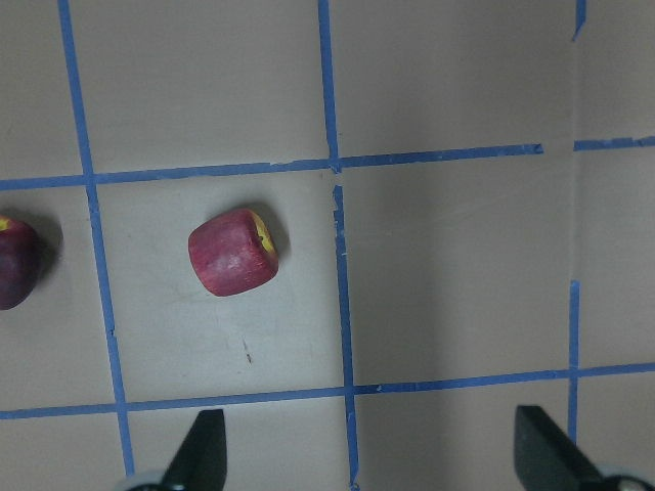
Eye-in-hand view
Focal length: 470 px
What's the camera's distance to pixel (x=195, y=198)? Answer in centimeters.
46.6 centimeters

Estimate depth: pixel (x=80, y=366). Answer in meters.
0.490 meters

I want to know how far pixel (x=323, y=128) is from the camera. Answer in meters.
0.458 meters

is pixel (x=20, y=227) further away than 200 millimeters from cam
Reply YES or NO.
YES

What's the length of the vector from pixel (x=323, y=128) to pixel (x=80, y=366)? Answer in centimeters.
34.9 centimeters

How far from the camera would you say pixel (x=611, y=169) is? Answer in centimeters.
47.1 centimeters

